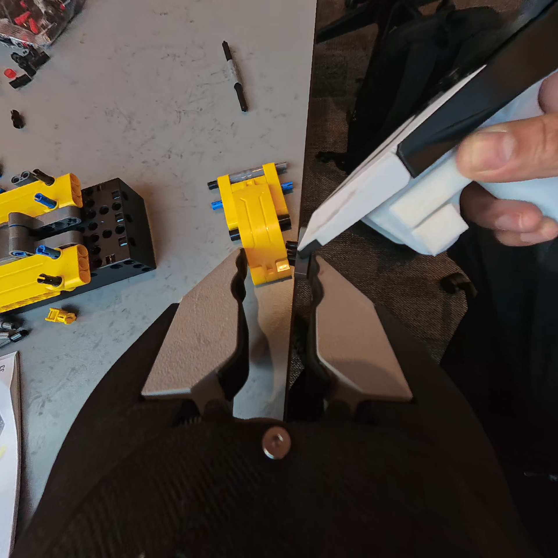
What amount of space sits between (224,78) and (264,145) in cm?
7.3

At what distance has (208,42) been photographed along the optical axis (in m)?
0.197

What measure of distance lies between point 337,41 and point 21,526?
155.7cm

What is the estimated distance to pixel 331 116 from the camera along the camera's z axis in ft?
3.172

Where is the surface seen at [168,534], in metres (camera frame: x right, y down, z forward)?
(-0.018, 0.042, 0.039)

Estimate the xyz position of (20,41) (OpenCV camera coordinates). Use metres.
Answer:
(-0.232, -0.213, 0.210)

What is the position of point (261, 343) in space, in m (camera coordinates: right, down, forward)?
(-0.010, 0.039, 0.140)

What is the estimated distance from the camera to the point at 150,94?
0.191m

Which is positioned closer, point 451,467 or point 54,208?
point 451,467

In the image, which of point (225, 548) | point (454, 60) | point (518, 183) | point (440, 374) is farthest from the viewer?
point (454, 60)

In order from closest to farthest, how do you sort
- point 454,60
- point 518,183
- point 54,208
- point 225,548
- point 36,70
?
point 225,548 < point 518,183 < point 54,208 < point 36,70 < point 454,60

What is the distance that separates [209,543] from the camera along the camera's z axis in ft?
0.124

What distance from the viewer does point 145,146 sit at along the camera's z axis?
18.0 cm

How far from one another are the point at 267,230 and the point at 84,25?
282 mm

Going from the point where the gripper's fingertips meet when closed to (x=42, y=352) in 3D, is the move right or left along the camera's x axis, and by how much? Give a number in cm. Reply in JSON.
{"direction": "left", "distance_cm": 15.3}

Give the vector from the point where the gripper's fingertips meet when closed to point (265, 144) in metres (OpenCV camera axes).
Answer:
(-0.010, -0.083, 0.018)

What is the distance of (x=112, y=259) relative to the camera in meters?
0.135

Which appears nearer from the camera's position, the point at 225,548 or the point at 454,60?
the point at 225,548

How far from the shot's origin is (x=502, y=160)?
0.093 m

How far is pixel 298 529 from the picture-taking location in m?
0.039

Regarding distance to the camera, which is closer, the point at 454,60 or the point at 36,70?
the point at 36,70

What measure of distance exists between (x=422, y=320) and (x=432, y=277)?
0.502 ft

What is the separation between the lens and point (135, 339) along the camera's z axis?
14.8cm

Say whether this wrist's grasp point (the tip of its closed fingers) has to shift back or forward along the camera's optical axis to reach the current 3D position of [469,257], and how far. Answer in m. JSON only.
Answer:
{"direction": "forward", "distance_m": 0.120}

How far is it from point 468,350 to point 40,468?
0.373 m

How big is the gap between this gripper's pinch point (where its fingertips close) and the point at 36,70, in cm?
28.3
